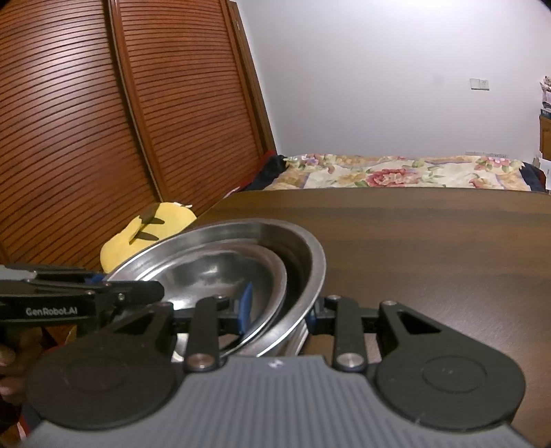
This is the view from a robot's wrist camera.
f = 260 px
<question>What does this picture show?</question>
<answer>A black gripper reaches toward a shiny, round metal object on a dark brown table, with a yellow and brown item, a floral cloth and a pale wall behind it.</answer>
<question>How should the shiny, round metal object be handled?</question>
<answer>Grip it firmly by the rim, since its smooth surface could slip.</answer>
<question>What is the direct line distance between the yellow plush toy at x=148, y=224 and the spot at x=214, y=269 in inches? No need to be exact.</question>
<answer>27</answer>
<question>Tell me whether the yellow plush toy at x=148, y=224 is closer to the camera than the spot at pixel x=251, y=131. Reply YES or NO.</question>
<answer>YES</answer>
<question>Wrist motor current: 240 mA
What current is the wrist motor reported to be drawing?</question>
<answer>The wrist motor is drawing 240 mA.</answer>
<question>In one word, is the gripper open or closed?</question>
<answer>Open</answer>
